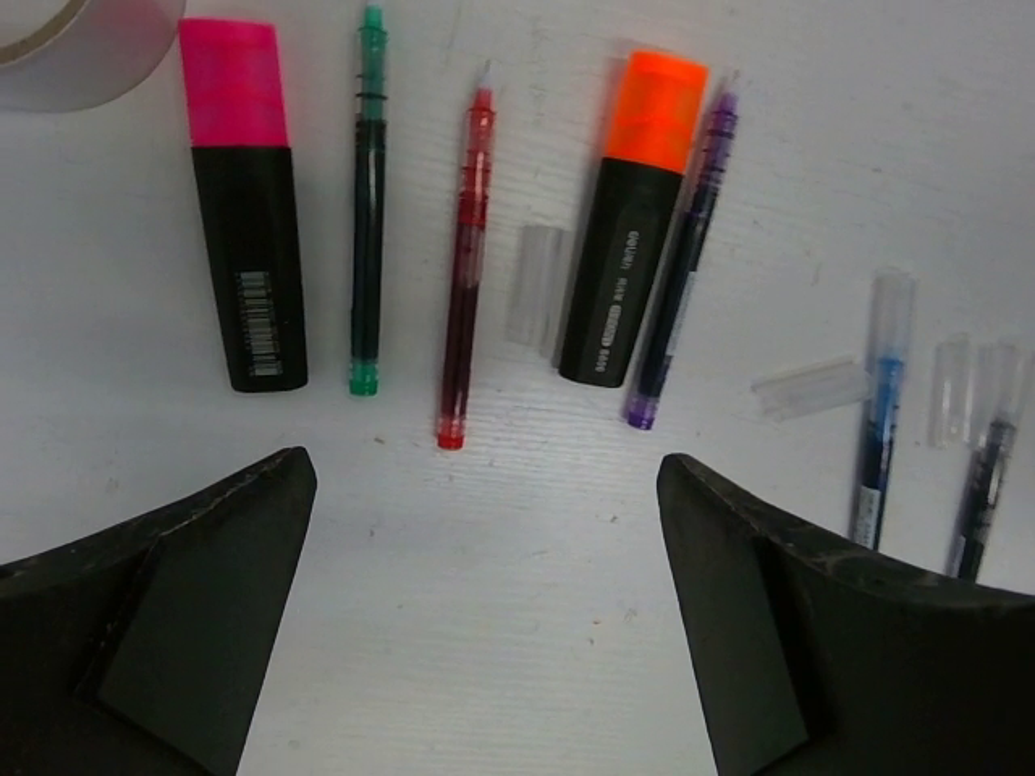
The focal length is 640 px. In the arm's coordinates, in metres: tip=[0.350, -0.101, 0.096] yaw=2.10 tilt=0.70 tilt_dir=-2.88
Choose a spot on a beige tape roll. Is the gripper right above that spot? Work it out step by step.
Beige tape roll: pixel (99, 47)
Spot straight below the gripper: (447, 401)
Error right in the picture ≈ -0.085 m
Error up in the picture ≈ 0.097 m
Picture right, in the arm's axes = (cos(yaw), sin(yaw)) = (cos(2.10), sin(2.10)) = (-0.505, 0.863)
Picture up, in the arm's axes = (-sin(yaw), cos(yaw)) = (-0.863, -0.505)
Move = error right · picture right + error up · picture up = -0.085 · (-0.505, 0.863) + 0.097 · (-0.863, -0.505) = (-0.041, -0.122) m
New position = tip + move = (0.350, -0.101) + (-0.041, -0.122) = (0.309, -0.223) m
Length of the move = √((-0.041)² + (-0.122)²) = 0.129 m
Lined up (within 0.02 m)? 0.129 ≥ 0.02, so no
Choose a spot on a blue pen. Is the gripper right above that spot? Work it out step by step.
Blue pen: pixel (893, 286)
Spot straight below the gripper: (447, 401)
Error right in the picture ≈ 0.171 m
Error up in the picture ≈ 0.037 m
Picture right, in the arm's axes = (cos(yaw), sin(yaw)) = (cos(2.10), sin(2.10)) = (-0.505, 0.863)
Picture up, in the arm's axes = (-sin(yaw), cos(yaw)) = (-0.863, -0.505)
Move = error right · picture right + error up · picture up = 0.171 · (-0.505, 0.863) + 0.037 · (-0.863, -0.505) = (-0.118, 0.129) m
New position = tip + move = (0.350, -0.101) + (-0.118, 0.129) = (0.232, 0.028) m
Length of the move = √((-0.118)² + 0.129²) = 0.175 m
Lined up (within 0.02 m)? 0.175 ≥ 0.02, so no
